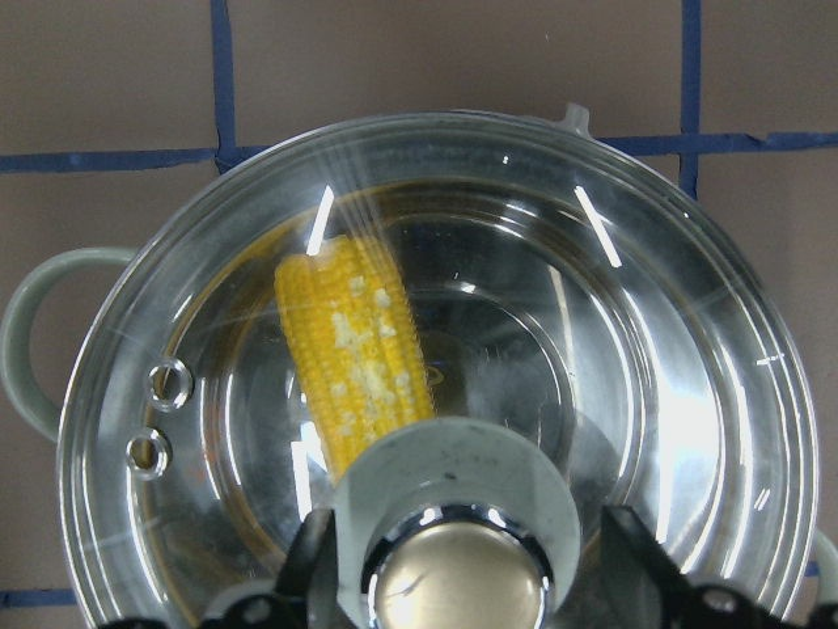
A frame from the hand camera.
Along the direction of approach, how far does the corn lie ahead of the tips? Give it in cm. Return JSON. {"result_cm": 7.5}
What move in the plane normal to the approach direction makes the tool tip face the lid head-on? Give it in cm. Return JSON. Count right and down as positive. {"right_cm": 6.7, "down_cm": -4.0}
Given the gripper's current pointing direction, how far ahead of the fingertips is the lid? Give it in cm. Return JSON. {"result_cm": 7.8}
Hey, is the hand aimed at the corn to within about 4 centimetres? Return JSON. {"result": false}
